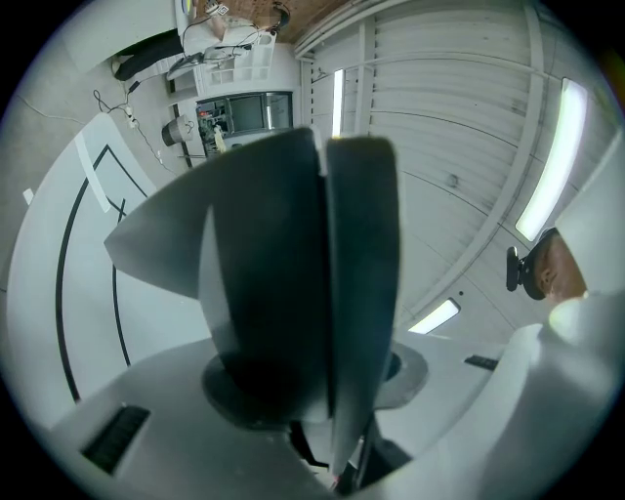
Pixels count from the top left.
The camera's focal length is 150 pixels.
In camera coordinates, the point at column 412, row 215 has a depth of 1.79 m.
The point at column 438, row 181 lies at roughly 1.29 m from the camera.
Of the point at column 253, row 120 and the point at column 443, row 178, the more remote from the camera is the point at column 253, row 120.
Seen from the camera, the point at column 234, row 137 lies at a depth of 2.65 m.
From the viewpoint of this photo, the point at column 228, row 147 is 2.73 m away.
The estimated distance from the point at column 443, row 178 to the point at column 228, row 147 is 4.03 m.
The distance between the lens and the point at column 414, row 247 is 1.91 m.
